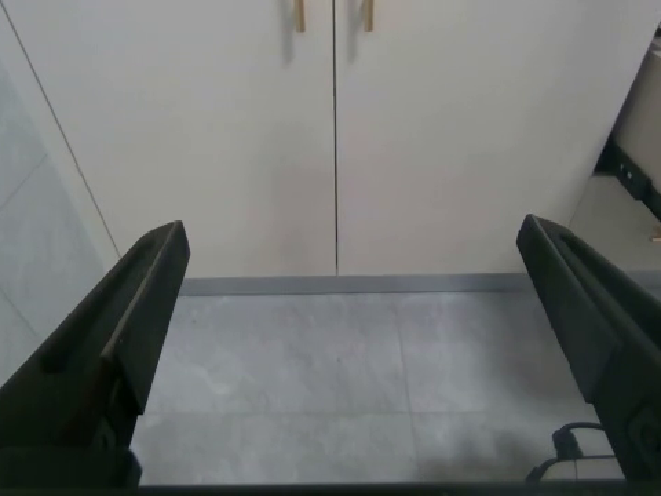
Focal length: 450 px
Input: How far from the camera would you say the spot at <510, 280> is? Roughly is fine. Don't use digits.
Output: one hundred centimetres
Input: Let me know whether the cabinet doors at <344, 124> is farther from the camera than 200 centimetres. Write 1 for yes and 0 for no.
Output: 0
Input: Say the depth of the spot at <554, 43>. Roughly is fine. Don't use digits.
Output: fifty-eight centimetres
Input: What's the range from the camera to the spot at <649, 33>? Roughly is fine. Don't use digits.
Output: fifty-seven centimetres
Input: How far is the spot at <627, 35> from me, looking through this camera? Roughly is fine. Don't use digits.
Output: fifty-seven centimetres
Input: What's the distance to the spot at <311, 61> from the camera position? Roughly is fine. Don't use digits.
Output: fifty-nine centimetres
